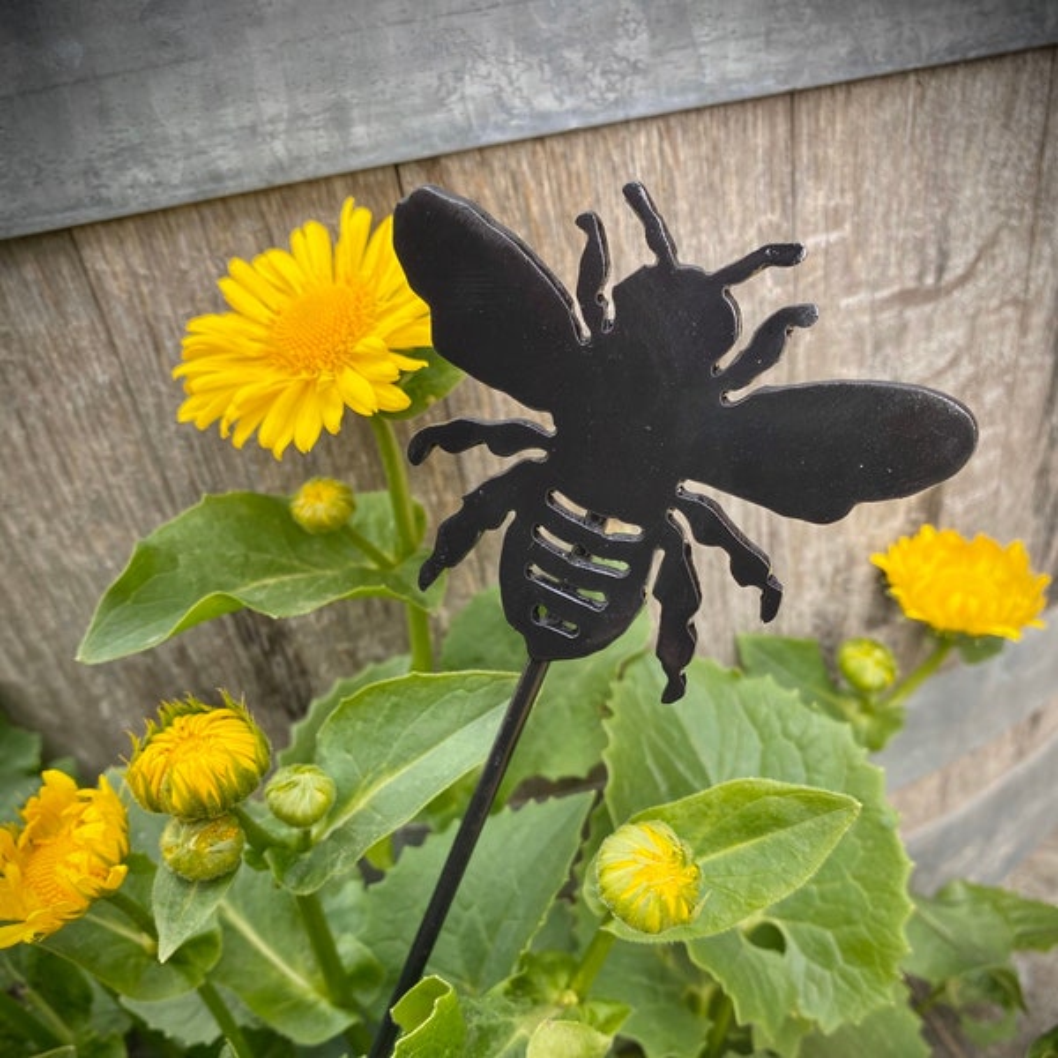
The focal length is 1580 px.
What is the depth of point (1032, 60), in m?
0.402
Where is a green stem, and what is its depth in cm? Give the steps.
Position in the image: (404, 535)
Edge pixels: (385, 418), (425, 670)
Apparent size = √((425 − 385)² + (670 − 418)²) = 255 px
True size ≈ 6.5 cm
Depth = focal length × true size ÷ apparent size = 1580 × 6.5 ÷ 255 = 40.3 cm
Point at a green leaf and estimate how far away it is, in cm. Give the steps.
Position in the image: (834, 905)
Edge pixels: (648, 662), (866, 1011)
Apparent size = √((866 − 648)² + (1011 − 662)²) = 411 px
True size ≈ 11.4 cm
Depth = focal length × true size ÷ apparent size = 1580 × 11.4 ÷ 411 = 43.8 cm
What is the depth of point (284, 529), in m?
0.413
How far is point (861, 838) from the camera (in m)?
0.434
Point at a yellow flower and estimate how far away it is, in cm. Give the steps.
Position in the image: (305, 337)
Edge pixels: (182, 422), (399, 263)
Apparent size = √((399 − 182)² + (422 − 263)²) = 269 px
True size ≈ 6.2 cm
Depth = focal length × true size ÷ apparent size = 1580 × 6.2 ÷ 269 = 36.4 cm
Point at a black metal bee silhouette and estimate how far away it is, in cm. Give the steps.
Position in the image: (642, 422)
Edge pixels: (436, 342), (917, 491)
Apparent size = √((917 − 436)² + (491 − 342)²) = 504 px
True size ≈ 10.3 cm
Depth = focal length × true size ÷ apparent size = 1580 × 10.3 ÷ 504 = 32.3 cm
